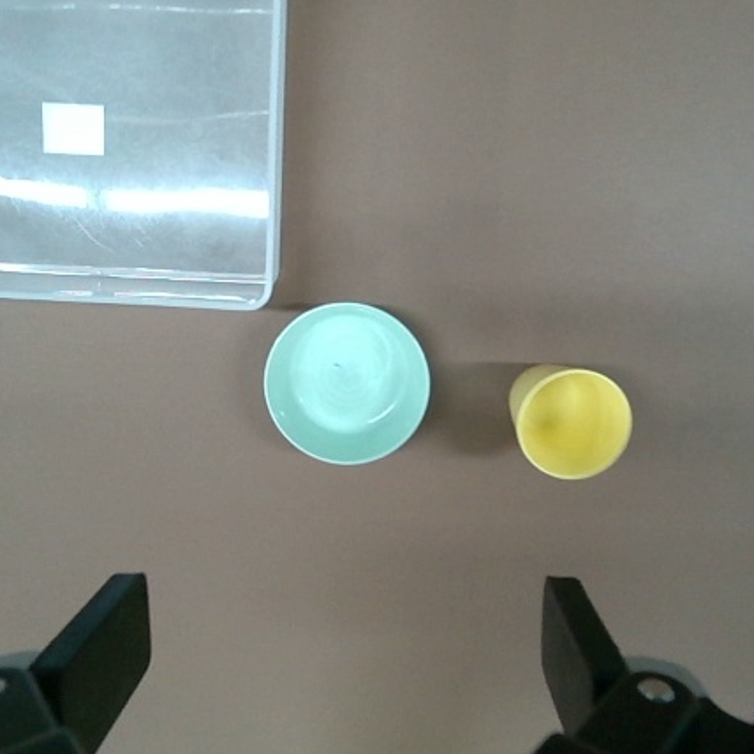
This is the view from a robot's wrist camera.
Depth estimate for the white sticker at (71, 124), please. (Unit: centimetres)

49.8 cm

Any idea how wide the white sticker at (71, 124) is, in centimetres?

4.4 cm

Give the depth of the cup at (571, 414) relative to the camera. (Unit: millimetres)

526 mm

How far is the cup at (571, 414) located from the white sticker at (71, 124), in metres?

0.433 m

